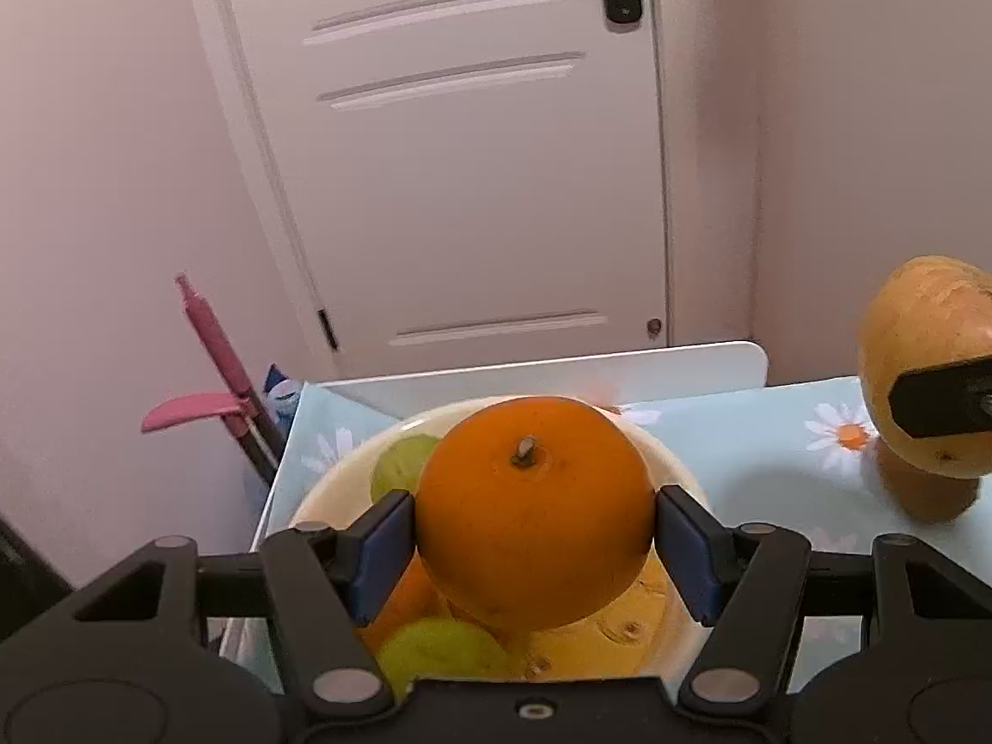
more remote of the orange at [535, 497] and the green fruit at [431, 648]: green fruit
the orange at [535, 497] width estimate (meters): 0.054
